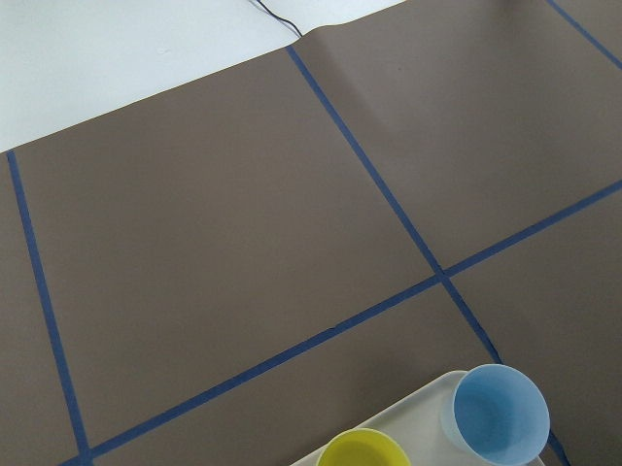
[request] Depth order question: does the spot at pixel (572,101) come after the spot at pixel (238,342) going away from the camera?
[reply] yes
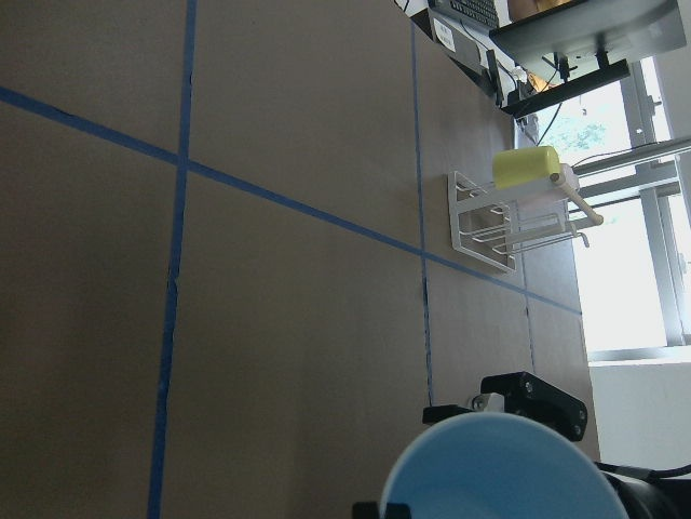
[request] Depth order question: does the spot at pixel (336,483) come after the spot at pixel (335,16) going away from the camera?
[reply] no
